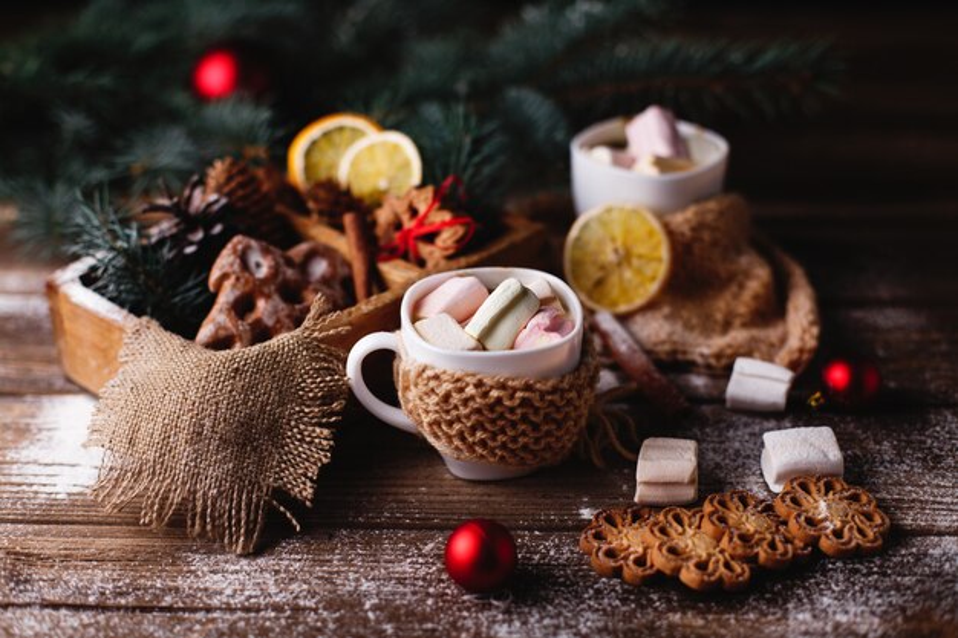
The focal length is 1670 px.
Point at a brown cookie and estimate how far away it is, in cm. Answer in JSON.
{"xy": [268, 289], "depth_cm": 86.2}
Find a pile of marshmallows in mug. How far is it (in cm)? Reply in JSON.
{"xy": [492, 315], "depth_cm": 79.6}
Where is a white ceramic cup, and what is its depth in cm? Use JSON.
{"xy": [469, 360], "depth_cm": 78.1}
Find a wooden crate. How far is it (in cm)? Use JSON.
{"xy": [381, 312], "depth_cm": 85.5}
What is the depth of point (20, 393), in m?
0.917
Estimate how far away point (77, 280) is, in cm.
89.2
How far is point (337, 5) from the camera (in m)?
1.237
